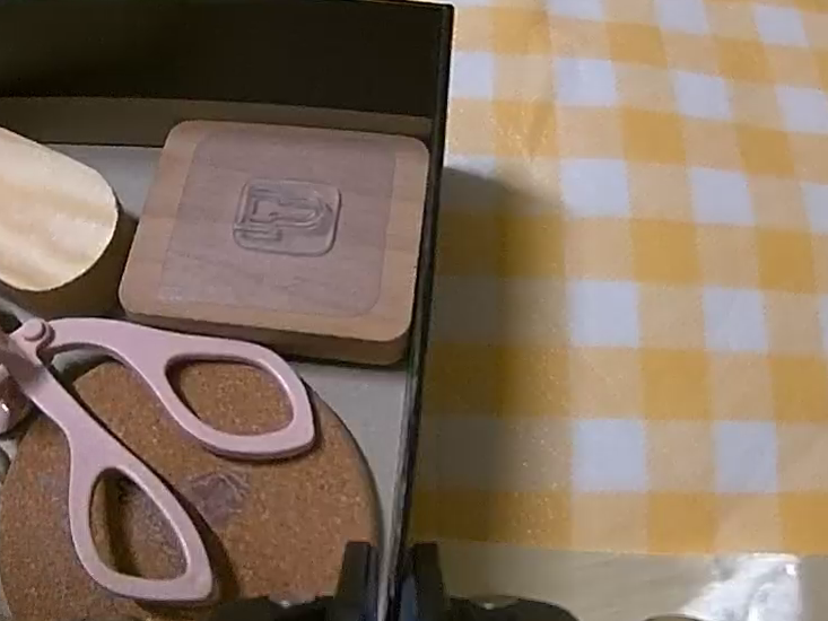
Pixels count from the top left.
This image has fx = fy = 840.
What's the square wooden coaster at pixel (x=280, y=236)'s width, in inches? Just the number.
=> 2.9
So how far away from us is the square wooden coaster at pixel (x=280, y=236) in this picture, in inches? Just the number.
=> 8.4
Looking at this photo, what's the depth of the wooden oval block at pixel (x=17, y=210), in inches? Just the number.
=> 8.2
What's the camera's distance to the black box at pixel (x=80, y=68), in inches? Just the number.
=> 8.3
